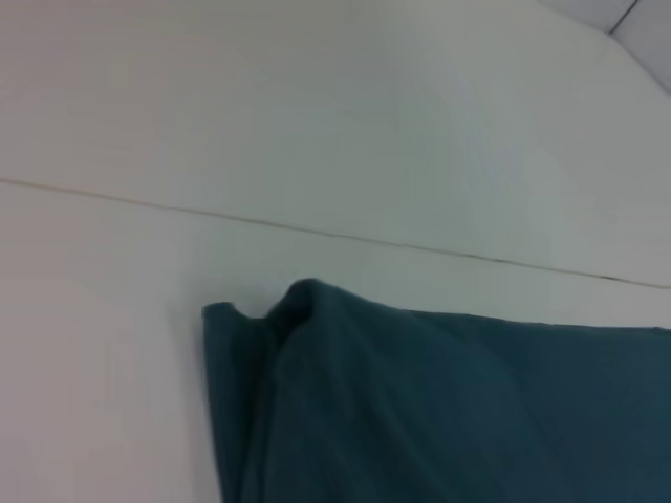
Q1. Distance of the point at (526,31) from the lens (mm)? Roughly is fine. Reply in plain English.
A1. 853 mm from the camera.

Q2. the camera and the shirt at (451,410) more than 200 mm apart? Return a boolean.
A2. true

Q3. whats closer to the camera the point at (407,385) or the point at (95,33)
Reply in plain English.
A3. It looks like the point at (407,385) is nearer.

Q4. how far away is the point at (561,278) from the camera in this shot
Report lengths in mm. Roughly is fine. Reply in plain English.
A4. That's 459 mm.

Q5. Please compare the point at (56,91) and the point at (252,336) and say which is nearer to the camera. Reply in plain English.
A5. The point at (252,336) is closest.

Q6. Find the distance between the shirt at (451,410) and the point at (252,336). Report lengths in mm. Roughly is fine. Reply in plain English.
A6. Roughly 103 mm.

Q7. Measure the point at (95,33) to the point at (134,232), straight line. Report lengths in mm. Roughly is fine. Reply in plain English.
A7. The distance is about 167 mm.

